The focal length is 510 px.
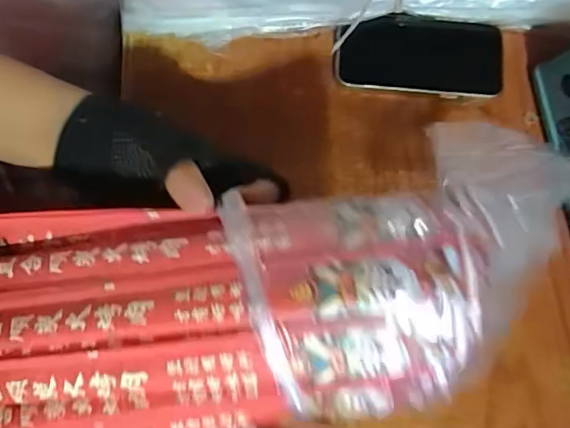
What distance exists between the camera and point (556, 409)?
464mm

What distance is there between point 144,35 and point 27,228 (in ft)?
0.800

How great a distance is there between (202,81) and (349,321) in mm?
304

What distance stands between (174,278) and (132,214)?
0.050m

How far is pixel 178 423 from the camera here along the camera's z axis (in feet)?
0.814

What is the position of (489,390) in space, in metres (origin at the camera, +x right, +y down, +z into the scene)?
(0.165, 0.145, 0.462)

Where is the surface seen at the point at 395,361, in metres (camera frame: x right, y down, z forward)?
(0.044, 0.061, 0.228)

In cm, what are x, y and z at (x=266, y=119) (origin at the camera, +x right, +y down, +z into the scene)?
(-2.0, -8.6, 46.2)

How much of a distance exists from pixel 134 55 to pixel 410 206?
317mm

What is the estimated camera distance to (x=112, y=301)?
0.239 m

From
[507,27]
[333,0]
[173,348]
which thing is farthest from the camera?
[507,27]

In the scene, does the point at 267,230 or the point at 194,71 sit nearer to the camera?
the point at 267,230

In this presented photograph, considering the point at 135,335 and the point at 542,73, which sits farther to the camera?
the point at 542,73

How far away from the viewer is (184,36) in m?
0.451

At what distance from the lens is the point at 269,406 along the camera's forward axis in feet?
0.779

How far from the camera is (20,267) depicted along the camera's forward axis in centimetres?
25.7

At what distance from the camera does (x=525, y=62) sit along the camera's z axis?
50.5cm

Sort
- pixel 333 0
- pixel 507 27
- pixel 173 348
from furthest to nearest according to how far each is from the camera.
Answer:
pixel 507 27 → pixel 333 0 → pixel 173 348

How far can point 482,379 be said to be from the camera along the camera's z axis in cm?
45.7

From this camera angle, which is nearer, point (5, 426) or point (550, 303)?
point (5, 426)

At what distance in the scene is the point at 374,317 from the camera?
0.223 metres

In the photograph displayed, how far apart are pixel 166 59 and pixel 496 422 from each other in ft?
1.369

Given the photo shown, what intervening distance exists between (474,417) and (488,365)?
0.142 ft
